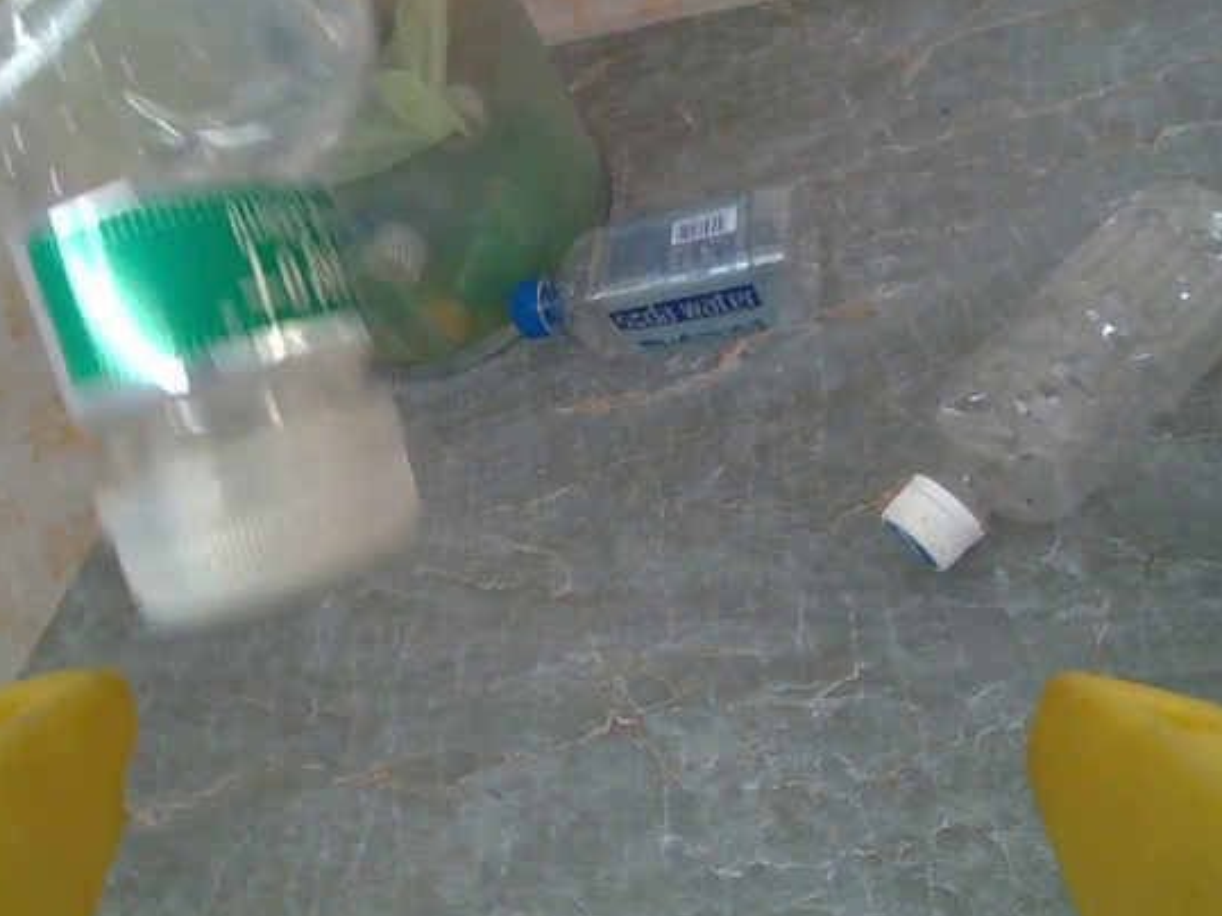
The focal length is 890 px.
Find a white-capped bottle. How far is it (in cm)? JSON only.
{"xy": [1055, 402], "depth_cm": 30.0}
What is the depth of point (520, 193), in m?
0.467
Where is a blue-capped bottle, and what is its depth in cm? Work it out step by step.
Pixel: (701, 275)
Endpoints: (643, 219), (672, 345)
Span in the image = √((672 - 643)² + (345 - 219)²) = 129 px
Real span ≈ 6.4 cm
Distance from the camera = focal length × real span / span in the image = 890 × 6.4 / 129 = 44.2 cm
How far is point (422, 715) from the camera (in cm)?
42.2
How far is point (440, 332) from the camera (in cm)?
50.9
